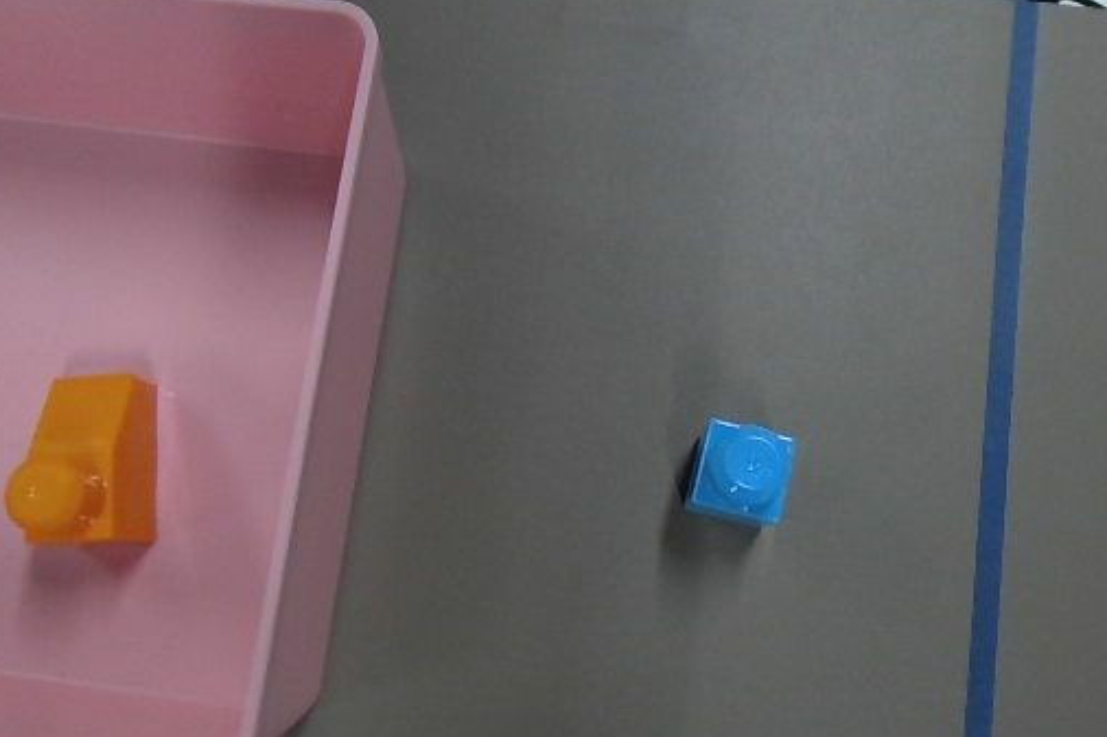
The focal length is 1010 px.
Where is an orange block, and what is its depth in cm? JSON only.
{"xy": [84, 484], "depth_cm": 34.2}
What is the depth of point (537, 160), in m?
0.42
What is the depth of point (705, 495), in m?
0.35
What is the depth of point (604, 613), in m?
0.38
